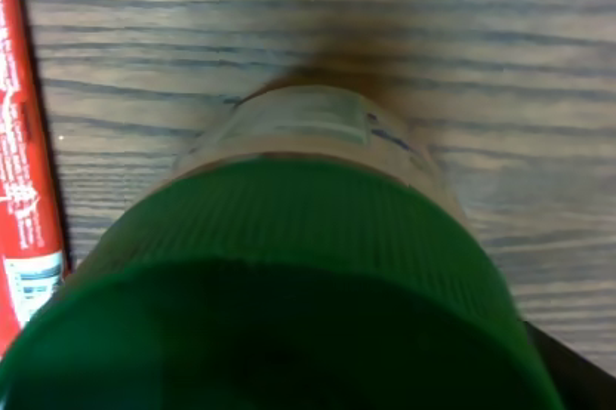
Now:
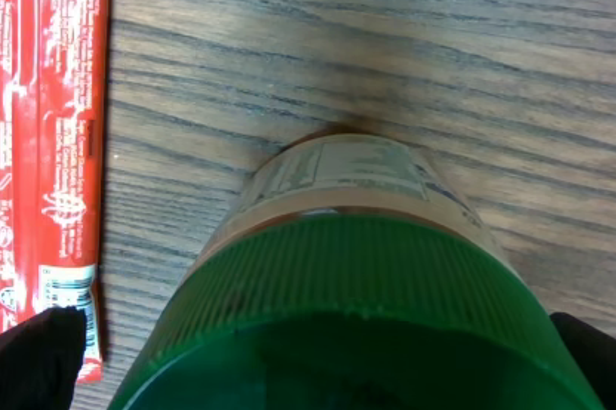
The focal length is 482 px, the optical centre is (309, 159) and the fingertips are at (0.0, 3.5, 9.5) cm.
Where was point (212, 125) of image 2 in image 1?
[151, 88]
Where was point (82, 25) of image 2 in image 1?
out of view
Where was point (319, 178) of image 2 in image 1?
[253, 127]
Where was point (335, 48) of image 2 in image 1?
out of view
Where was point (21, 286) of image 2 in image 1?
out of view
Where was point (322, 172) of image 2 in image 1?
[259, 121]
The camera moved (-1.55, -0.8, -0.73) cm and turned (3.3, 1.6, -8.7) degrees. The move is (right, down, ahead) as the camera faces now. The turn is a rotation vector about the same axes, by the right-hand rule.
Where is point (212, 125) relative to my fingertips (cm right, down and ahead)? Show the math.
Same point in image 1: (151, 88)
Lens distortion: small
Corrected for the turn = (151, 88) rotated by (-3.3, -1.6, 8.7) degrees = (148, 91)
Parallax in x = 148 − 212 = -64 px
Pixels from centre = 148 − 309 = -161 px
Depth = (focal length × move right − pixels from centre × move ahead) / parallax = (482 × (-1.55) − (-161) × (-0.73)) / (-64) = (-747.1 − 117.53) / (-64) = -864.63 / (-64) = 13.5 cm
Right of the camera = (x − centre x) × depth / focal length = (212 − 309) × 13.5 / 482 = -2.7 cm
Down from the camera = (y − centre y) × depth / focal length = (125 − 159) × 13.5 / 482 = -1.0 cm
Offset = (right, down, depth) − fingertips = (-2.7, -1.0, 13.5) − (0.0, 3.5, 9.5) = (-2.7, -4.5, 4.0) cm
Between the fingers? no
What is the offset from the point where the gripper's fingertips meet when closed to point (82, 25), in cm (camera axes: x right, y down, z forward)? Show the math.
Same point in image 1: out of view, so can't triangulate
Depth by eye ≈ 12.0 cm
Right of the camera = (x − centre x) × depth / focal length = (82 − 309) × 12.0 / 482 = -5.7 cm
Down from the camera = (y − centre y) × depth / focal length = (25 − 159) × 12.0 / 482 = -3.3 cm
Offset = (right, down, depth) − fingertips = (-5.7, -3.3, 12.0) − (0.0, 3.5, 9.5) = (-5.7, -6.8, 2.5) cm
Between the fingers? no
